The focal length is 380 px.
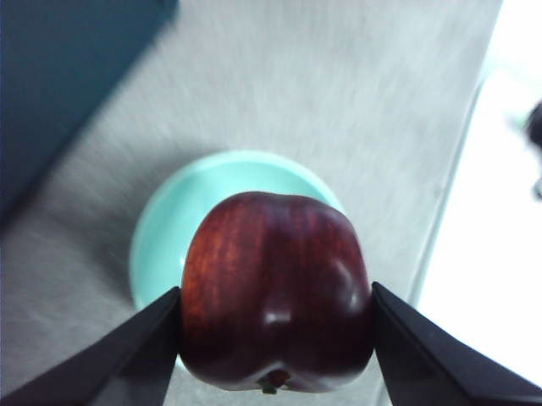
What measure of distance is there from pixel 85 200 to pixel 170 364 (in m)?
0.162

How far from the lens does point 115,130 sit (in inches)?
9.91

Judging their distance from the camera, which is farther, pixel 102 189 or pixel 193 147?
pixel 193 147

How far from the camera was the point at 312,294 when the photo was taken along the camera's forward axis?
0.102 meters

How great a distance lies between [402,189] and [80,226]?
0.236 m

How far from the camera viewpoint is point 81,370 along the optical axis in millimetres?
77

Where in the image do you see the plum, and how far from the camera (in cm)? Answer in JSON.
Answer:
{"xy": [271, 255], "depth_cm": 10.4}

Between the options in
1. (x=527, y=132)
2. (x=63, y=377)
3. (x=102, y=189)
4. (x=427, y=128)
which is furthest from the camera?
(x=527, y=132)

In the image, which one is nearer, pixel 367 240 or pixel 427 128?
pixel 367 240

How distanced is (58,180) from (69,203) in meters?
0.016

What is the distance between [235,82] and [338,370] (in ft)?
0.770

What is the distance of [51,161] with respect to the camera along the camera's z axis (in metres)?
0.232

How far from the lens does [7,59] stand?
0.783ft

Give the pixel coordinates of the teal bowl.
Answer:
[157, 233]

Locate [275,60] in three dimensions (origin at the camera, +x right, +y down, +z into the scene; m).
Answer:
(-0.001, -0.114, 0.306)

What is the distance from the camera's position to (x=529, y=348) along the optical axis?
31.6 centimetres

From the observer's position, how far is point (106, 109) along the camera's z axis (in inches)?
9.98

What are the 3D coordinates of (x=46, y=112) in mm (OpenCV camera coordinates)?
(-142, -56, 237)

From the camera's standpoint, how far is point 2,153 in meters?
0.224
